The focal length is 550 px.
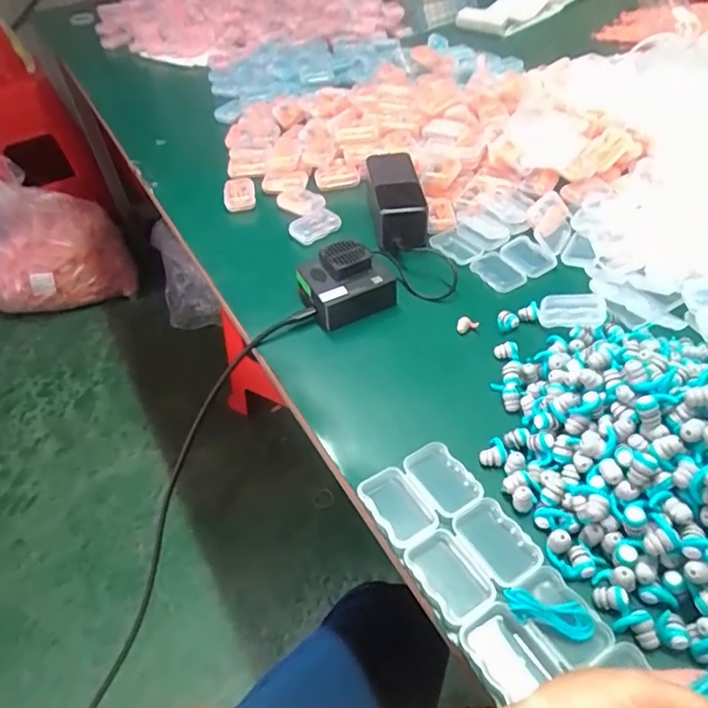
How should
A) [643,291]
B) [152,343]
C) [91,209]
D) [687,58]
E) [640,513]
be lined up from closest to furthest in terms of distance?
[640,513] → [643,291] → [687,58] → [152,343] → [91,209]

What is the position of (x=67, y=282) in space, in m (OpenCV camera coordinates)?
(-0.875, -0.218, 1.670)

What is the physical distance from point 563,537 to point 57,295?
1.731 metres

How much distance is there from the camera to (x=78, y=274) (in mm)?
1691

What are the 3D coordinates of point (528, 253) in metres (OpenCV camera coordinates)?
(0.185, -0.107, 0.577)

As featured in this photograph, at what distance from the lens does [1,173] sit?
1773 mm

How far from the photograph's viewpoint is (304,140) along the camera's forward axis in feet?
2.384

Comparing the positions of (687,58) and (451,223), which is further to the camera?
(687,58)

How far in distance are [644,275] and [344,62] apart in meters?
0.623

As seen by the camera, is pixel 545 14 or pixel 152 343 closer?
pixel 545 14

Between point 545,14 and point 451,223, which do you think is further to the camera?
point 545,14

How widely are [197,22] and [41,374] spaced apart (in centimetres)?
105.5

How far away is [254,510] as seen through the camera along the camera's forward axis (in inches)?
46.87

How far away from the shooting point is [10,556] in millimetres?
1196

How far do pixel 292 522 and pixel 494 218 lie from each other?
80.6cm

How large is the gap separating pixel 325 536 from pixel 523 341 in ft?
2.504

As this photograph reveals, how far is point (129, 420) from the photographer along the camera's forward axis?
141.5 cm

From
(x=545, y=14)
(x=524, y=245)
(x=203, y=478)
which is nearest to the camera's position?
(x=524, y=245)

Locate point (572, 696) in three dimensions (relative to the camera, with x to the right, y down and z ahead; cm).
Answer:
(9.1, 14.2, 22.9)

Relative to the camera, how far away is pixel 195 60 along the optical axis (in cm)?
102.3

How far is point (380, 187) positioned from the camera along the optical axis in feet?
1.965

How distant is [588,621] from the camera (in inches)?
12.66

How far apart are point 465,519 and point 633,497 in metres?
0.107
